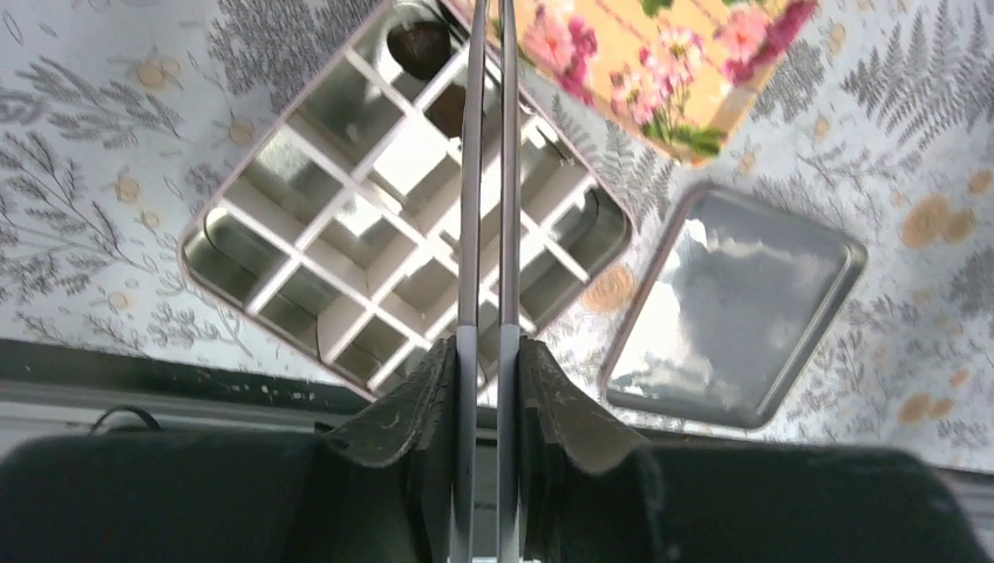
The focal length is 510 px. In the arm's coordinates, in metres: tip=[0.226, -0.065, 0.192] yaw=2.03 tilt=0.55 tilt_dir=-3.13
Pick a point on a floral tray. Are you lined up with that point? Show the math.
Floral tray: pixel (664, 61)
Going straight down, the gripper lands at: (431, 230)
Error right in the image ≈ 0.154 m
Error up in the image ≈ 0.086 m
Image right, in the arm's axes = (cos(yaw), sin(yaw)) = (cos(2.03), sin(2.03)) = (-0.443, 0.896)
Image up, in the arm's axes = (-sin(yaw), cos(yaw)) = (-0.896, -0.443)
Move = error right · image right + error up · image up = 0.154 · (-0.443, 0.896) + 0.086 · (-0.896, -0.443) = (-0.145, 0.100) m
New position = tip + move = (0.226, -0.065) + (-0.145, 0.100) = (0.081, 0.035) m
Length of the move = √((-0.145)² + 0.100²) = 0.176 m
Lined up (within 0.02 m)? 0.176 ≥ 0.02, so no
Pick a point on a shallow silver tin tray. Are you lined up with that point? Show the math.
Shallow silver tin tray: pixel (754, 272)
Going straight down, the gripper lands at: (431, 230)
Error right in the image ≈ 0.259 m
Error up in the image ≈ -0.067 m
Image right, in the arm's axes = (cos(yaw), sin(yaw)) = (cos(2.03), sin(2.03)) = (-0.443, 0.896)
Image up, in the arm's axes = (-sin(yaw), cos(yaw)) = (-0.896, -0.443)
Move = error right · image right + error up · image up = 0.259 · (-0.443, 0.896) + (-0.067) · (-0.896, -0.443) = (-0.055, 0.262) m
New position = tip + move = (0.226, -0.065) + (-0.055, 0.262) = (0.171, 0.197) m
Length of the move = √((-0.055)² + 0.262²) = 0.268 m
Lined up (within 0.02 m)? 0.268 ≥ 0.02, so no
